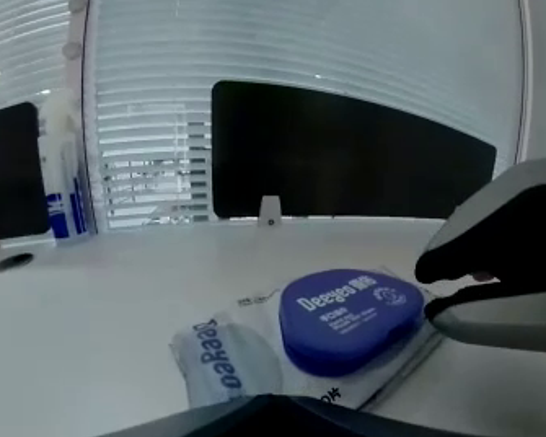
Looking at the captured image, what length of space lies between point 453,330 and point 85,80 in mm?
557

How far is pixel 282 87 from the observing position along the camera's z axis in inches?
16.30

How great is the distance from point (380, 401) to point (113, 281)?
10.86 inches

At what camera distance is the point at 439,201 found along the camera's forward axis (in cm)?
55.9

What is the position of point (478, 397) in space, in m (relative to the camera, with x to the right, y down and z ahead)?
(0.140, 0.110, 0.106)

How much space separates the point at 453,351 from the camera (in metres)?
0.148

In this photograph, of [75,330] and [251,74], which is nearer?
[75,330]

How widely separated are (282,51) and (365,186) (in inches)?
11.69

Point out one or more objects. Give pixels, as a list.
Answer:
- pale wet wipes pack (217, 354)

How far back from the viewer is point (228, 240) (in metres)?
0.370

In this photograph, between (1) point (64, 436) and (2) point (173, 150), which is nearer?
(1) point (64, 436)

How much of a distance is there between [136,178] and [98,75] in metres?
0.201

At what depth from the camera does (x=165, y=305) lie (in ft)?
0.649

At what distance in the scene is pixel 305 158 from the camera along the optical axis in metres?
0.444

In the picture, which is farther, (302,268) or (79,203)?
(79,203)

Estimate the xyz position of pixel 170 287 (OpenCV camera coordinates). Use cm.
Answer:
(-10.4, 6.6, 22.8)

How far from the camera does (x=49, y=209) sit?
1.045 feet

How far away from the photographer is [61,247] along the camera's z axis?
33.5cm
